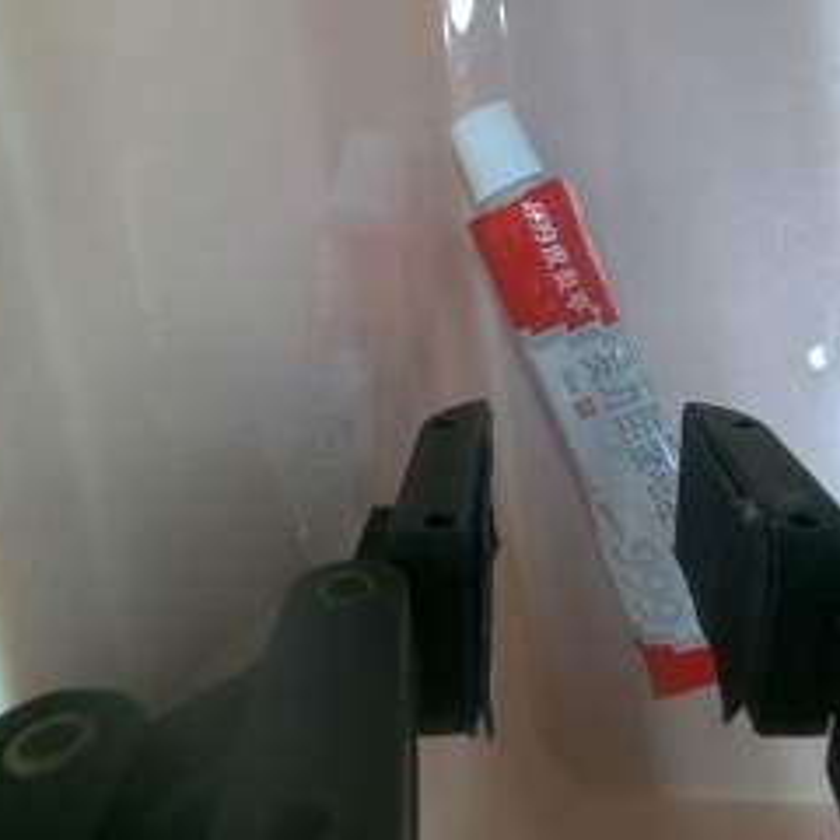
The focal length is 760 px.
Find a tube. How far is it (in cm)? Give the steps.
Position in the image: (530, 236)
Endpoints: (482, 110), (710, 682)
Apparent size = sqrt((710 - 482)^2 + (682 - 110)^2) = 616 px
True size ≈ 13.0 cm
Distance = focal length * true size / apparent size = 760 * 13.0 / 616 = 16.0 cm
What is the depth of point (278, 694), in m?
0.057
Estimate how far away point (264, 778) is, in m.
0.049
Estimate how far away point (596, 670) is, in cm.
17.8
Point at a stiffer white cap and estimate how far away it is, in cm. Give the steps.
Position in the image: (491, 148)
Endpoints: (464, 163), (524, 133)
Apparent size = sqrt((524 - 464)^2 + (163 - 133)^2) = 67 px
True size ≈ 1.3 cm
Distance = focal length * true size / apparent size = 760 * 1.3 / 67 = 14.7 cm
